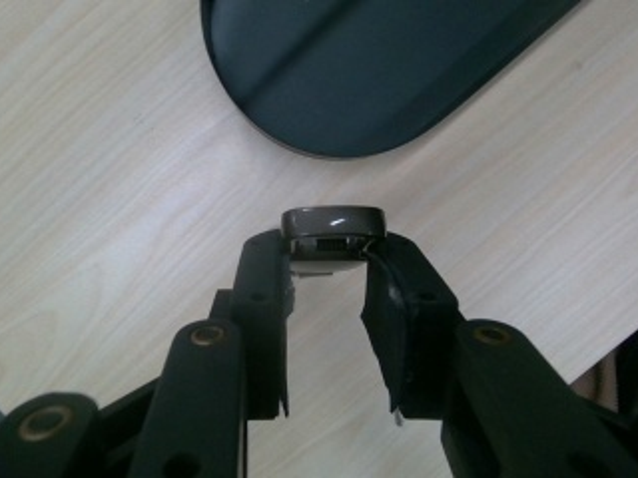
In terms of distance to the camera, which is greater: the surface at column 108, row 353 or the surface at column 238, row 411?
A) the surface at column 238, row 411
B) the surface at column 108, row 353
B) the surface at column 108, row 353
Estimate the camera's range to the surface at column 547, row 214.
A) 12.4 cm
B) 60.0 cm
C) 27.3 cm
C) 27.3 cm
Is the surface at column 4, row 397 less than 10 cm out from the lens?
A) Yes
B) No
B) No
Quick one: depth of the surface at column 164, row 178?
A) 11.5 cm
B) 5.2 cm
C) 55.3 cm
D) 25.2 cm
D) 25.2 cm
